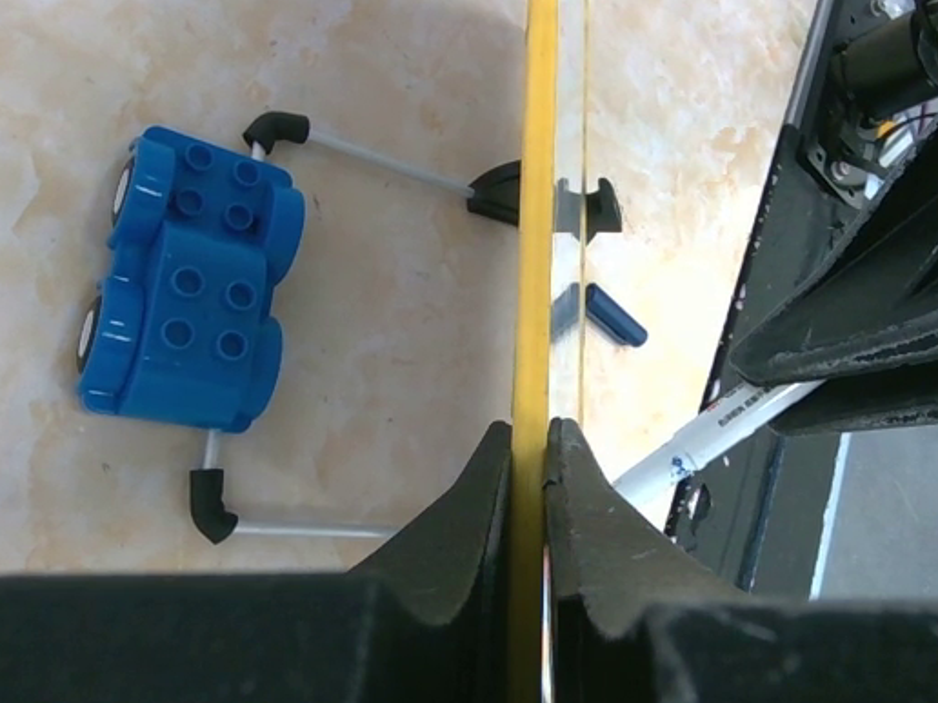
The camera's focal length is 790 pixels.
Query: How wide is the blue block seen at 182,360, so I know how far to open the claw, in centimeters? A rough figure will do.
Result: roughly 5 cm
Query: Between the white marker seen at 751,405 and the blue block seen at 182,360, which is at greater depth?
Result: the blue block
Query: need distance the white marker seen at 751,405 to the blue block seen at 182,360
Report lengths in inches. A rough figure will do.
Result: roughly 6 in
